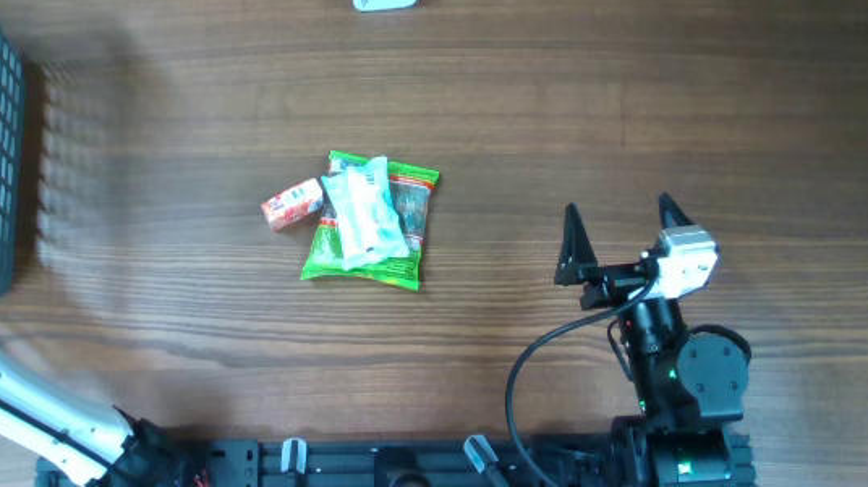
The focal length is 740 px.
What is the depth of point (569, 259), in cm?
73.6
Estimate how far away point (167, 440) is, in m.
0.716
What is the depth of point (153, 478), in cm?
70.0
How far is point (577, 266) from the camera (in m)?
0.683
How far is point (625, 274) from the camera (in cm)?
68.0
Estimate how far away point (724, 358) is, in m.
0.590
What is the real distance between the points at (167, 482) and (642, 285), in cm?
49.8
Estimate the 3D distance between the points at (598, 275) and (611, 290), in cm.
1.9
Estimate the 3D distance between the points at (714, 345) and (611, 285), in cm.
10.6
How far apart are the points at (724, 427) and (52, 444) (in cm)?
58.0
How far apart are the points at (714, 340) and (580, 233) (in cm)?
15.6
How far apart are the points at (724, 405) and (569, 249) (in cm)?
20.8
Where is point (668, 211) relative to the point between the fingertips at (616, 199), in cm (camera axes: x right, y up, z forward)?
5.3, -1.1, 0.2
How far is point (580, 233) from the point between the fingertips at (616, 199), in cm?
6.9
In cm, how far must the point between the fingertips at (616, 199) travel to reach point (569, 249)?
7.1
